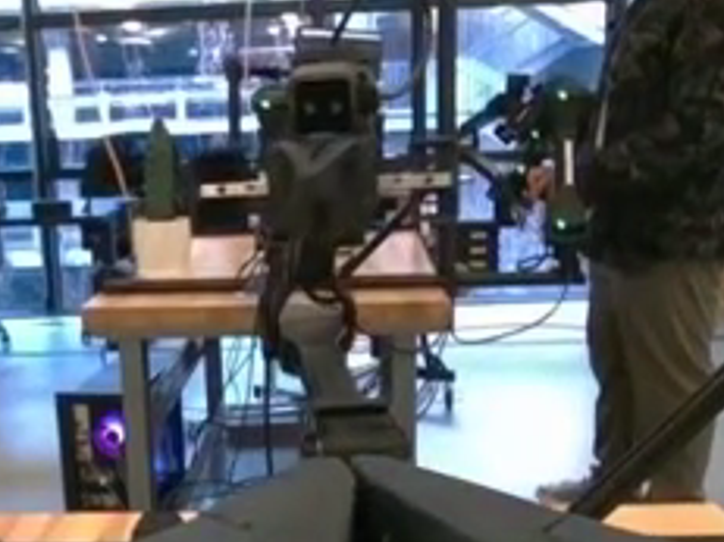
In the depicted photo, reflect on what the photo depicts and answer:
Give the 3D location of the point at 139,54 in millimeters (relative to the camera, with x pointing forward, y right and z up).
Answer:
(4630, -1028, 986)

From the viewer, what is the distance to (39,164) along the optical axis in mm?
4676

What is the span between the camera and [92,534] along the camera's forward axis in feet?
3.076

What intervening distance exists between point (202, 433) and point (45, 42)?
2.505 m

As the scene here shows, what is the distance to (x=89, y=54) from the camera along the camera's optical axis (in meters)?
4.633

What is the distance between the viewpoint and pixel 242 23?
4.620m

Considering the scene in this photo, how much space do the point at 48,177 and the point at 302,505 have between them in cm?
485.4

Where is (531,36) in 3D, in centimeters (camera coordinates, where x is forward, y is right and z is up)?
(467.8, 73.4, 103.7)

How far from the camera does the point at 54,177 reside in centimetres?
468.1

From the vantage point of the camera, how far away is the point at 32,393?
4.381 metres

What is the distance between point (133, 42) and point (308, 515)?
4790 mm

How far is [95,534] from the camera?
93.7 centimetres

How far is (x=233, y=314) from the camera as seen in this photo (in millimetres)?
2030

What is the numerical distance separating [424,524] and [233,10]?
4.726 m

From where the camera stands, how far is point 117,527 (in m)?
0.953

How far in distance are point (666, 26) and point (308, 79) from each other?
1453 millimetres

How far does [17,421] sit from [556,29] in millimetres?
2893

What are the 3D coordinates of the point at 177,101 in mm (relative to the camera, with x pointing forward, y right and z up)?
(4642, -857, 771)
